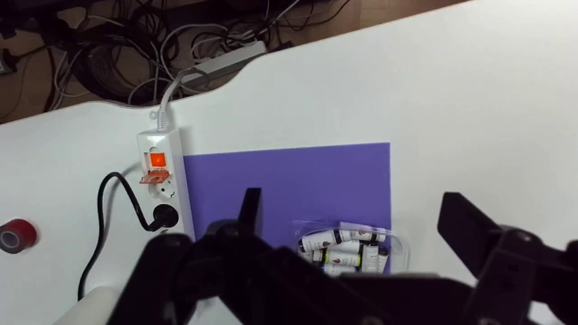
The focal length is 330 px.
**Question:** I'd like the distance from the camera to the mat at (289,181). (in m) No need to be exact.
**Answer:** 0.52

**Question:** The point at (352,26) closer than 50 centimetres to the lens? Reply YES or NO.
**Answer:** NO

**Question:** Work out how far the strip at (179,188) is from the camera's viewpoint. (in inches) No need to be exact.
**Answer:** 19

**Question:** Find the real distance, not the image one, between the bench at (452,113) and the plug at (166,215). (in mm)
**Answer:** 443

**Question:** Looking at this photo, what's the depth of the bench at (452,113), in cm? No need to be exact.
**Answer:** 48

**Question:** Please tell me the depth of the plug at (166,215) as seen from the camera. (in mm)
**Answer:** 485

